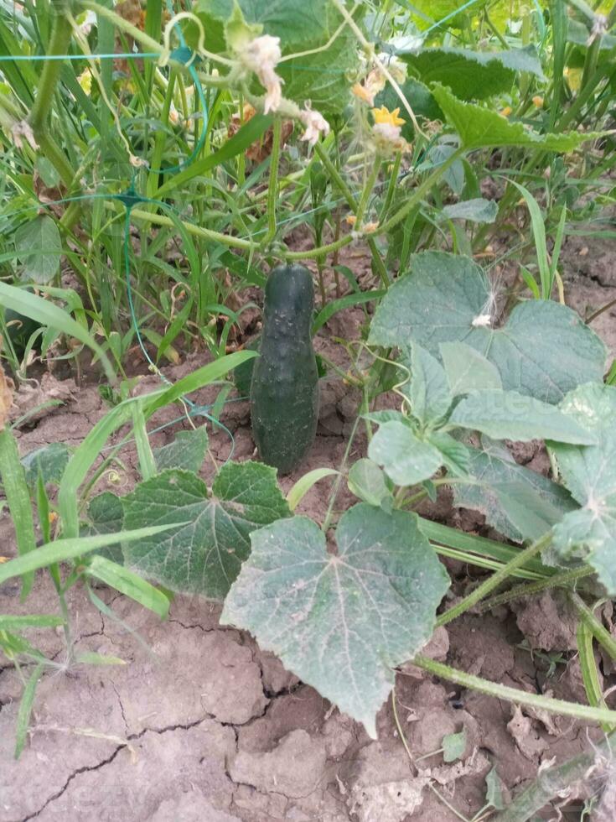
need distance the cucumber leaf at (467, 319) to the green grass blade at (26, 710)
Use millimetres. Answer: The distance is about 373 millimetres.
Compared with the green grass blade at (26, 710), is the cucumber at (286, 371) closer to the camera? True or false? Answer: False
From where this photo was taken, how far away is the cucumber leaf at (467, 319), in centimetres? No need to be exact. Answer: 60 centimetres.
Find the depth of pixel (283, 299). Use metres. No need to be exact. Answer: That's 0.63 metres.
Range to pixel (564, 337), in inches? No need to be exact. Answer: Estimated at 23 inches.
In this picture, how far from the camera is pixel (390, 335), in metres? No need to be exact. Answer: Its depth is about 0.59 metres.
